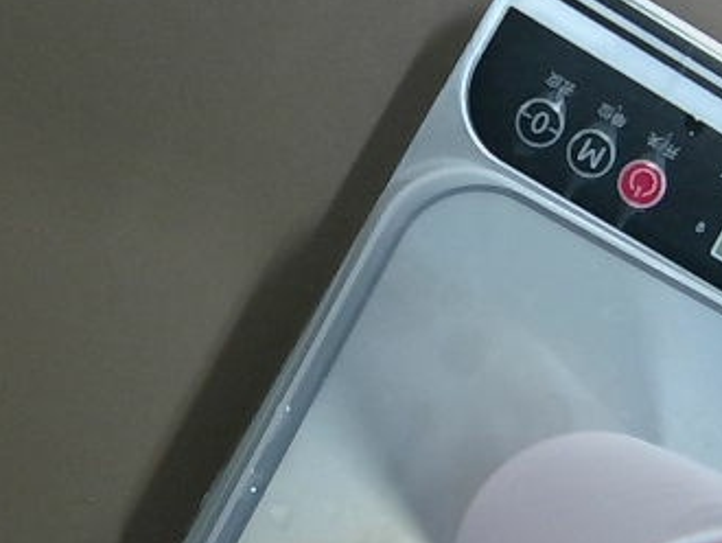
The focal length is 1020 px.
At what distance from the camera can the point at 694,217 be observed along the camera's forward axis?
245 millimetres

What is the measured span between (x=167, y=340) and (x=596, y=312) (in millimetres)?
105

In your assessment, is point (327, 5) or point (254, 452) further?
point (327, 5)

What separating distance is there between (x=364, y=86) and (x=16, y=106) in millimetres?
85

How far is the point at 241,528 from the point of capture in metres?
0.230

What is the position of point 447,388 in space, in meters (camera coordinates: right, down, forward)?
(0.019, 0.026, 0.231)

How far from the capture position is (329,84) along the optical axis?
0.252 metres

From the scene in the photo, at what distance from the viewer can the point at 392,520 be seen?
234mm

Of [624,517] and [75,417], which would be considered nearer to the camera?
[624,517]

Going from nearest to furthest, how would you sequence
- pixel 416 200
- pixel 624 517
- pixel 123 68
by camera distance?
pixel 624 517, pixel 416 200, pixel 123 68

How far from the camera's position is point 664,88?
0.241m

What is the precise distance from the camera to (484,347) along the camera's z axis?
23.0cm

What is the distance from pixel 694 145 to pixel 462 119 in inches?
2.26

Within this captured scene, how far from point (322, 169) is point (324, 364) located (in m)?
0.053

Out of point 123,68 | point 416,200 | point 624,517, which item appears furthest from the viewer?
point 123,68

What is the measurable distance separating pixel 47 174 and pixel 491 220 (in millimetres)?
109

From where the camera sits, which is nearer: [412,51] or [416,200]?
[416,200]

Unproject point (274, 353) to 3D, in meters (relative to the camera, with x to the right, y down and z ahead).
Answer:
(-0.022, 0.020, 0.259)

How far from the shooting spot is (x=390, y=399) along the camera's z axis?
230 millimetres

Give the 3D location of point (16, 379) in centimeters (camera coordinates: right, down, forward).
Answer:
(-8.4, 2.6, 25.4)

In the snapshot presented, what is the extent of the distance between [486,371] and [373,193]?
0.055 meters

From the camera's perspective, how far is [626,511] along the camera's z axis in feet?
0.631

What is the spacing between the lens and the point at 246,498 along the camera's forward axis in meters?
0.229
